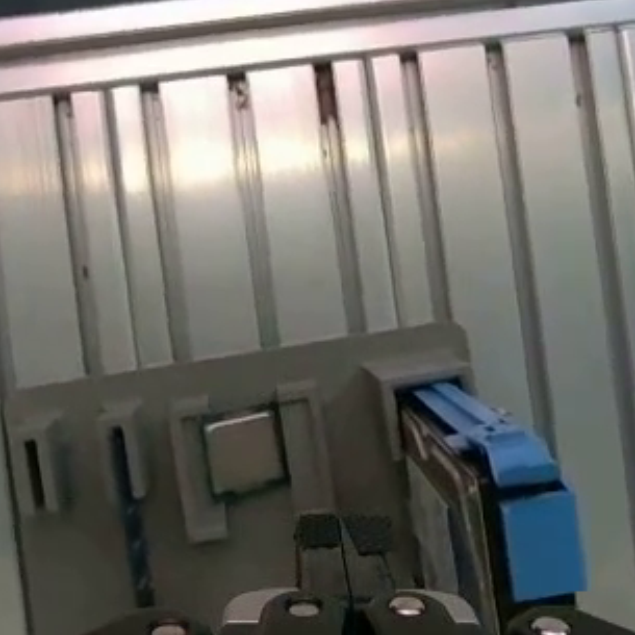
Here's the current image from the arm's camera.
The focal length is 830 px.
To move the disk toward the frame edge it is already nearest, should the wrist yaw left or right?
Left

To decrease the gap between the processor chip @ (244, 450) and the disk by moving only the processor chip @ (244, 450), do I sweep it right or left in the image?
Right

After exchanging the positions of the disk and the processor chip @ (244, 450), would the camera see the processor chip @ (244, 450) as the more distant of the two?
No

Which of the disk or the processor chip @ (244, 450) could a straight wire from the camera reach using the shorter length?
The disk

